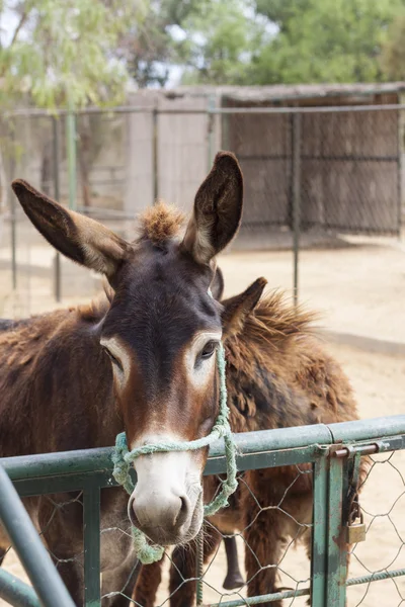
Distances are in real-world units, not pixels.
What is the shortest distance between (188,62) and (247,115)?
1428 centimetres

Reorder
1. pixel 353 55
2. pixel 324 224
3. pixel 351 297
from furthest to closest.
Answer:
pixel 353 55, pixel 324 224, pixel 351 297

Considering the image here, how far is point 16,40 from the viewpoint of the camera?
9148 millimetres

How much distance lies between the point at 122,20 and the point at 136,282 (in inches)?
348

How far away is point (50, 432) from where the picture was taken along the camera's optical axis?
3.00 m

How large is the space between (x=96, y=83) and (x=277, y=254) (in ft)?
21.9

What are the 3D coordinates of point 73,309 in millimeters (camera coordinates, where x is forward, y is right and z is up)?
(3404, -534, -23)

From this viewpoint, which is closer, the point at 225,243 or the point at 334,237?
the point at 225,243

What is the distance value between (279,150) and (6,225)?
720cm

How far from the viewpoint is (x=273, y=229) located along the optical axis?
19.1 metres

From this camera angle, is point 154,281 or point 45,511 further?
point 45,511

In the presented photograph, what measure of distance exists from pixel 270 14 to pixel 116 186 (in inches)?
515

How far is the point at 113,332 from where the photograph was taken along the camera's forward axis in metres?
2.28

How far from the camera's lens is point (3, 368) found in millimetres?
3465

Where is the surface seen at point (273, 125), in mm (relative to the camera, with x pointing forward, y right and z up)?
(18828, 1632, 4063)

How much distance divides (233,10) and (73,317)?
94.6 ft

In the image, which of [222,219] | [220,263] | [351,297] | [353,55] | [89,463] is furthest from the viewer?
[353,55]

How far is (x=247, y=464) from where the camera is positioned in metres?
2.26

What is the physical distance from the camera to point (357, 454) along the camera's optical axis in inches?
89.1

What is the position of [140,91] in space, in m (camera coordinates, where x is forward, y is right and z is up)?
(18.05, -1.36, 4.65)

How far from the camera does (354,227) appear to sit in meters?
18.4

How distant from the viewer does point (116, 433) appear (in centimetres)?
270

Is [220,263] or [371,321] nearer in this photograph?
[371,321]
